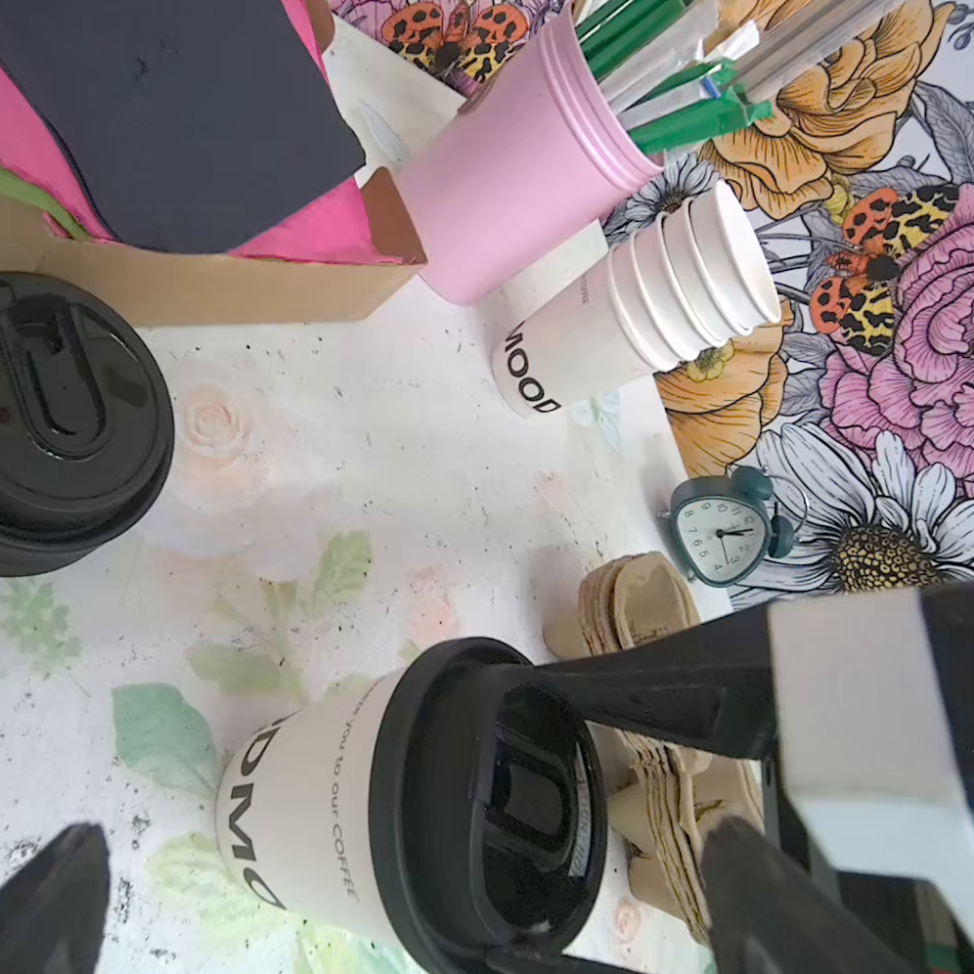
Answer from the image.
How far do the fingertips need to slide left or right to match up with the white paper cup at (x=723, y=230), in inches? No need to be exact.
right 7 in
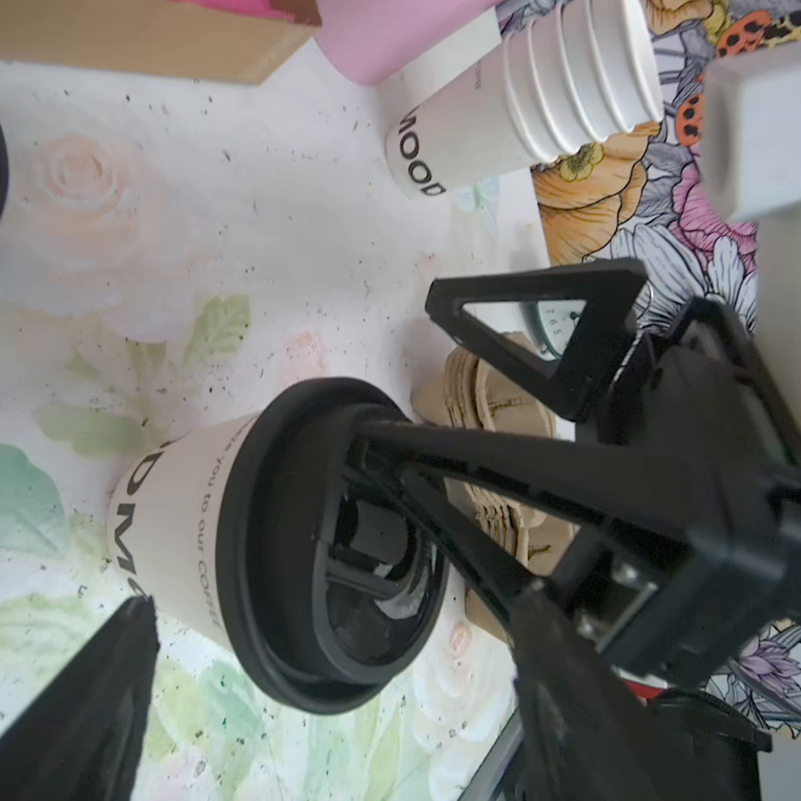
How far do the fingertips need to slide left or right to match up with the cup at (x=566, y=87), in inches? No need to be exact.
right 5 in
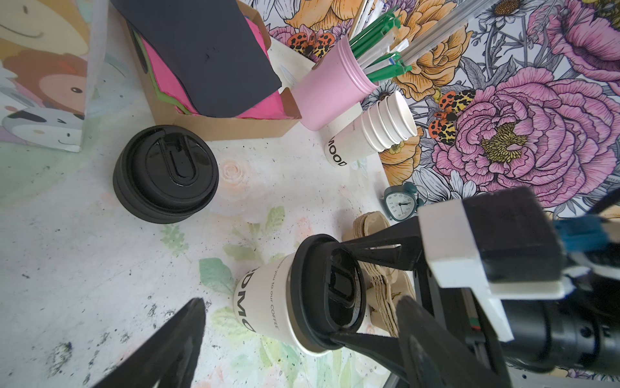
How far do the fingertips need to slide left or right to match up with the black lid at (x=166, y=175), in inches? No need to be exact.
left 5 in
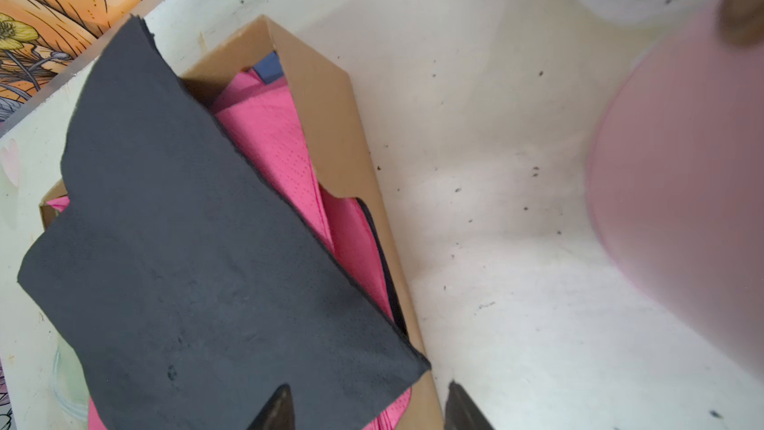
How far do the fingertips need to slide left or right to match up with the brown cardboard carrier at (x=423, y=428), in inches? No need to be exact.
right 1 in
